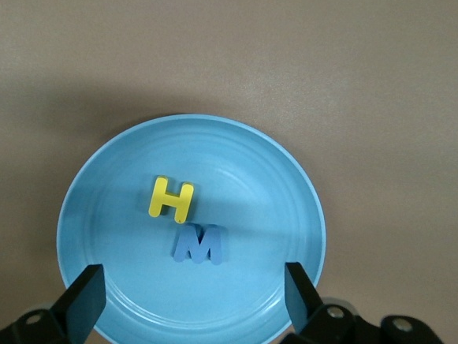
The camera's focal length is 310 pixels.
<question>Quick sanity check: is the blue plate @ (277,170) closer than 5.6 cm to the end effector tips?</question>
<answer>no</answer>
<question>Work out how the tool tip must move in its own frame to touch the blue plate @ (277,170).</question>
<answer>right 5.8 cm, up 4.1 cm, forward 7.0 cm</answer>
